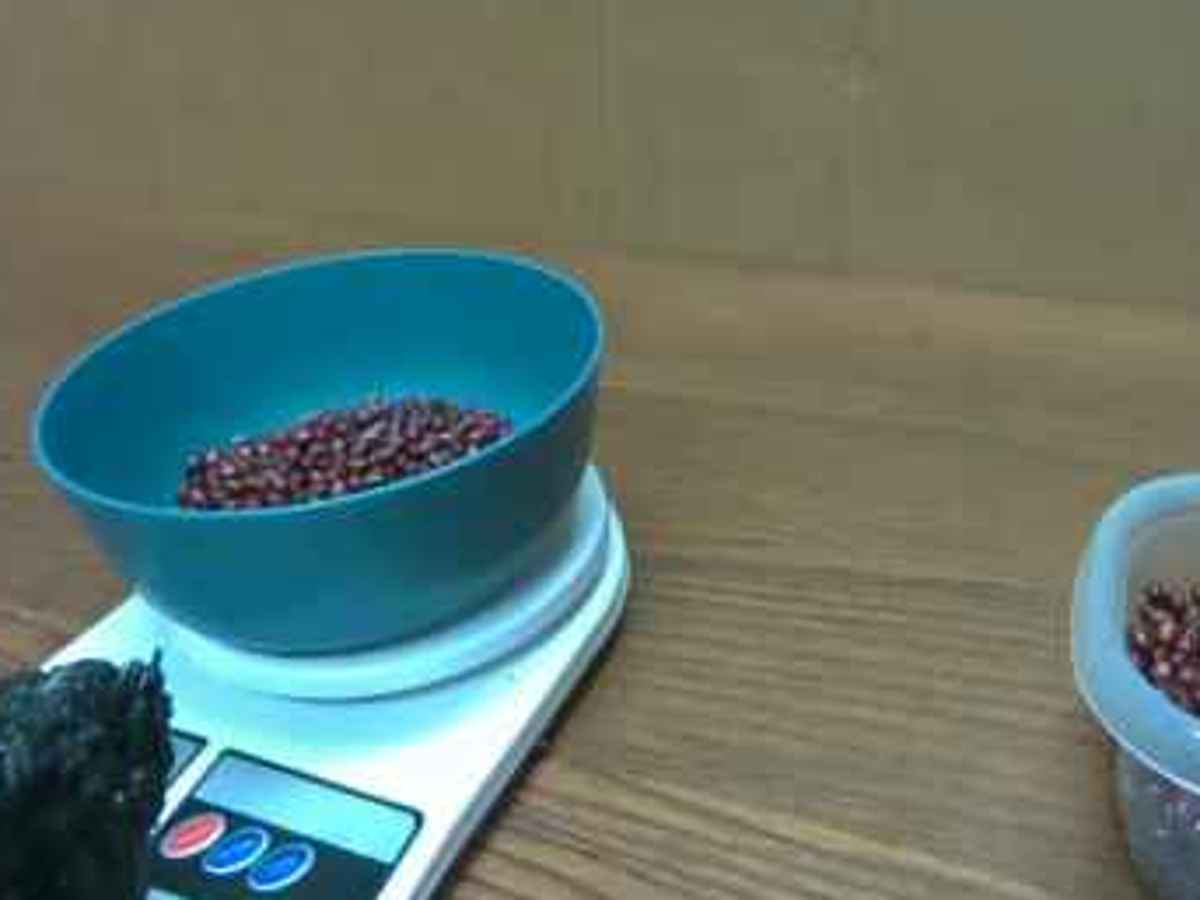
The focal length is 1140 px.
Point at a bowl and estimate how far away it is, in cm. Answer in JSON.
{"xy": [323, 576], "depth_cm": 29.3}
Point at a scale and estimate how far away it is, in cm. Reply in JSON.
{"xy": [344, 754], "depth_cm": 31.2}
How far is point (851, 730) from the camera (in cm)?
34.2
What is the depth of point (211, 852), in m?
0.288
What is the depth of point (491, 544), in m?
0.315
